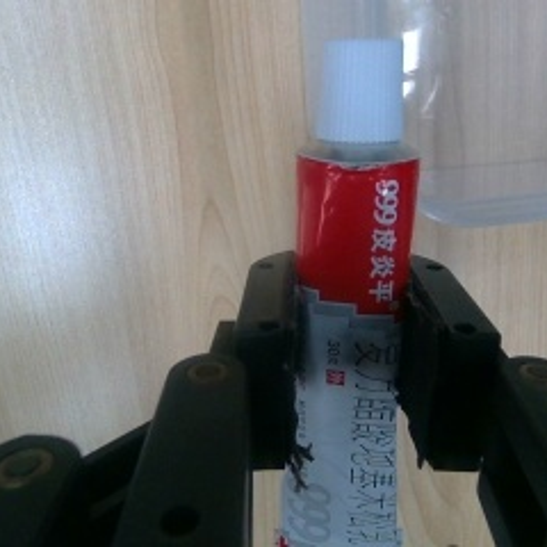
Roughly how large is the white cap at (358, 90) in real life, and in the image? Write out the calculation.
Actual size ~ 1.6 cm
Edges: (358, 39), (358, 142)
Size in pixels = 142 - 39 = 103 px
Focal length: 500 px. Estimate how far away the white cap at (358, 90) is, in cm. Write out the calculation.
Distance = focal length * actual size / size in pixels = 500 * 1.6 / 103 = 7.8 cm
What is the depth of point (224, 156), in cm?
22.6
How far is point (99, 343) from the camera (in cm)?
23.7
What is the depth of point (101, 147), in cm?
21.5
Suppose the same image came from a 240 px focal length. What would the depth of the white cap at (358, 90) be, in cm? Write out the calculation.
Distance = focal length * actual size / size in pixels = 240 * 1.6 / 103 = 3.7 cm
